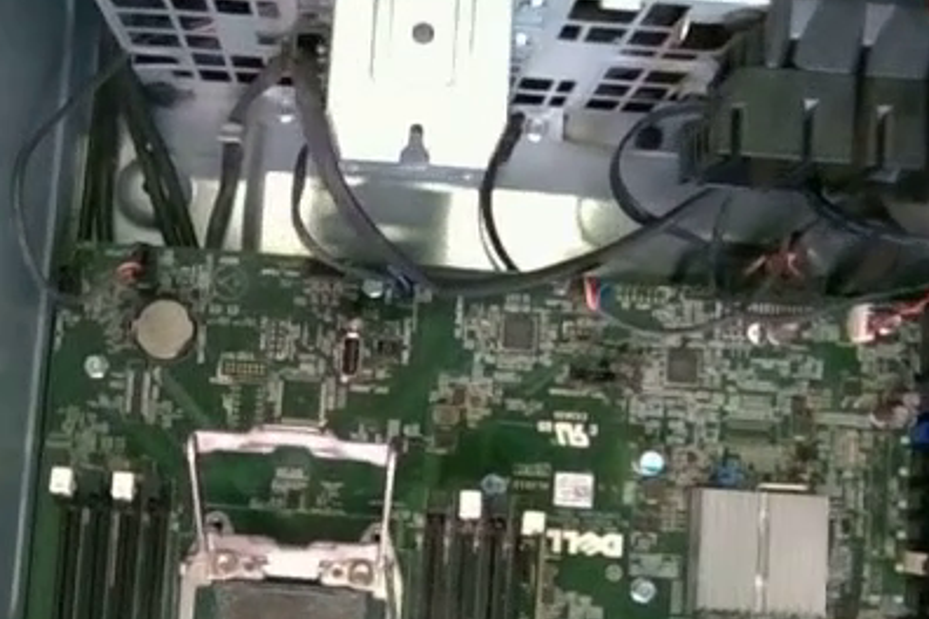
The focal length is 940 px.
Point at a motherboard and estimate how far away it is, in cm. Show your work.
Location: (634, 488)
Edge pixels: (31, 562), (902, 579)
Apparent size = √((902 − 31)² + (579 − 562)²) = 871 px
True size ≈ 30.1 cm
Depth = focal length × true size / apparent size = 940 × 30.1 / 871 = 32.5 cm
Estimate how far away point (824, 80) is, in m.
0.254
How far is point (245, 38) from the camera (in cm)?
30.0
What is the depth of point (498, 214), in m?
0.343
